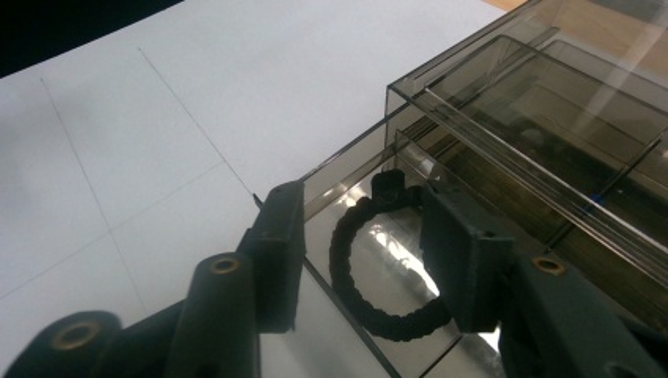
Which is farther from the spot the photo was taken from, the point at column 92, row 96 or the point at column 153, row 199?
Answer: point at column 92, row 96
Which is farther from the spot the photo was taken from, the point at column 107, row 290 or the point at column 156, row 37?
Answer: point at column 156, row 37
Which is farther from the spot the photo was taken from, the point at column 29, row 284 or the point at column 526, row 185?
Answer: point at column 29, row 284
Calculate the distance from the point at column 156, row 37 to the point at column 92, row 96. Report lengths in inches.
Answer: 3.7
